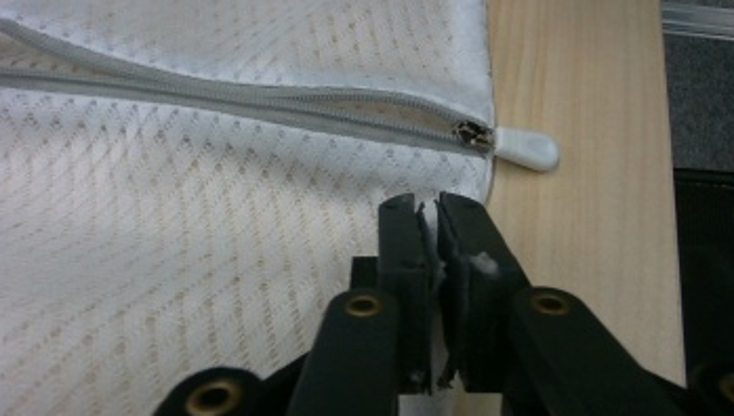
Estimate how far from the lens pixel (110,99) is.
14.1 cm

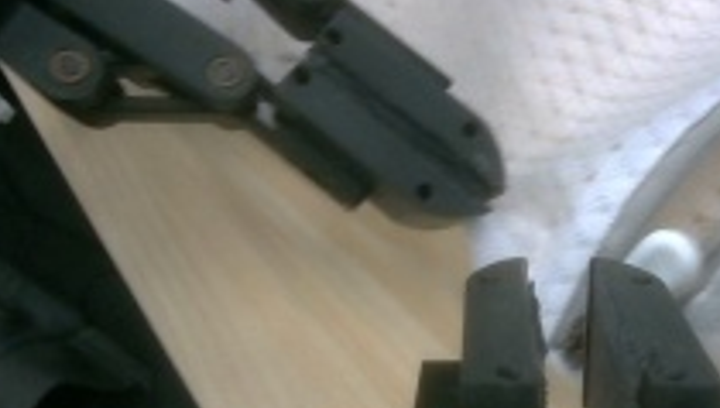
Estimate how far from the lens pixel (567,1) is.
17.3 cm

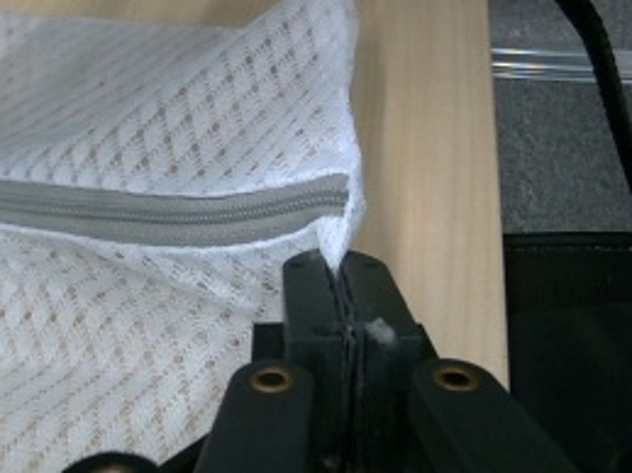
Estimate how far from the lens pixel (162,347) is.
11.4 cm

